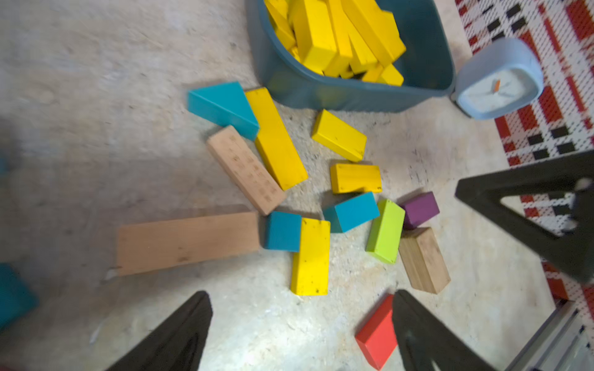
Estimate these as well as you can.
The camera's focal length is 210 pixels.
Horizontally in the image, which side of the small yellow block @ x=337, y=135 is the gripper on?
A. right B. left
B
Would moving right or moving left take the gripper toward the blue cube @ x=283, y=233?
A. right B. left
B
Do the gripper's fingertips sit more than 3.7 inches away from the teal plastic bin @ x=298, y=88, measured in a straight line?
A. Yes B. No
A
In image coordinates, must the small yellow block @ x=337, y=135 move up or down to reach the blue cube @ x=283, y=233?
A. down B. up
A
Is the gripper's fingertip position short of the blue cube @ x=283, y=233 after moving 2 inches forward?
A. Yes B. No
A
